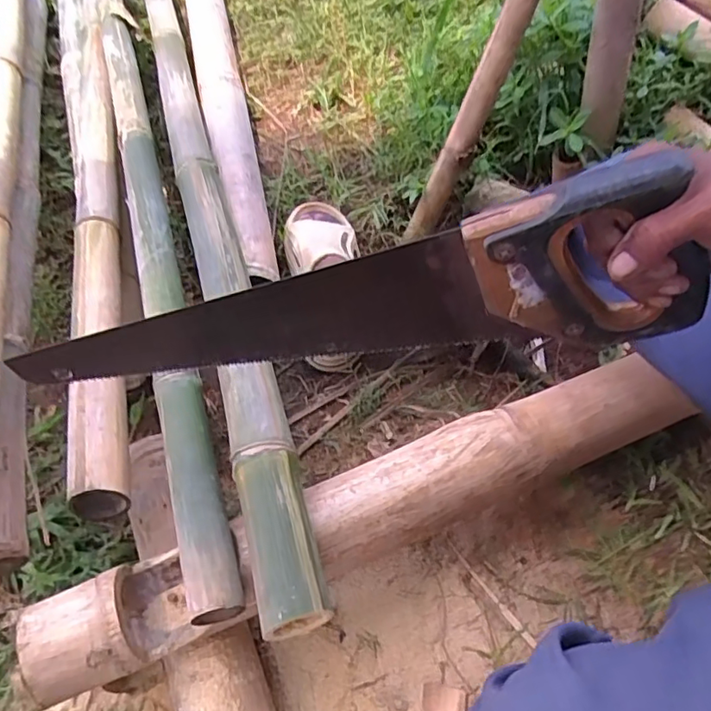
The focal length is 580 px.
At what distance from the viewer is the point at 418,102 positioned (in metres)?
0.890

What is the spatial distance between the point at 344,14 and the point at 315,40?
0.251 feet

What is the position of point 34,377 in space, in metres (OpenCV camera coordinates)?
(-0.272, 0.019, 0.490)

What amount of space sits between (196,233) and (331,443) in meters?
0.313

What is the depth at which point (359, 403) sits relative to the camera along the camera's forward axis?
771mm

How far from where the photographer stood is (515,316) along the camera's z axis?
1.268 ft

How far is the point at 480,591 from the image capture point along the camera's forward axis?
617 millimetres

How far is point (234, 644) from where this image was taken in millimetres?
556

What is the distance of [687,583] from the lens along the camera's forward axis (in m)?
0.590

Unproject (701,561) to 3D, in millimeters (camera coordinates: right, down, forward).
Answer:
(365, 217, 598)

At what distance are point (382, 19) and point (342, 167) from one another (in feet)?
0.976

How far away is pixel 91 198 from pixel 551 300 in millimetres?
683

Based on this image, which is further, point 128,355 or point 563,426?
point 563,426

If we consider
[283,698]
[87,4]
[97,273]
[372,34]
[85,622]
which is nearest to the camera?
[85,622]

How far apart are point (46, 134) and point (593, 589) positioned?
117.7 cm

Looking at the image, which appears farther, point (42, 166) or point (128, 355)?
point (42, 166)

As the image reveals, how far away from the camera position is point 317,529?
531 mm

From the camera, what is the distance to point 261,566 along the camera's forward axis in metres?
0.457

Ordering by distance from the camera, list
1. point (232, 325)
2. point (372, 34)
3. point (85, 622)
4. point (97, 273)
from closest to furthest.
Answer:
point (232, 325)
point (85, 622)
point (97, 273)
point (372, 34)

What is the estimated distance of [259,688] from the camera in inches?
21.33

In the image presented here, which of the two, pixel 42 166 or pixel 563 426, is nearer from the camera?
pixel 563 426

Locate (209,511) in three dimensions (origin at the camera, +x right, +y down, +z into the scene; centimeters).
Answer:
(-13.0, 13.8, 50.9)

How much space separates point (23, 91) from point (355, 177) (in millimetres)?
624
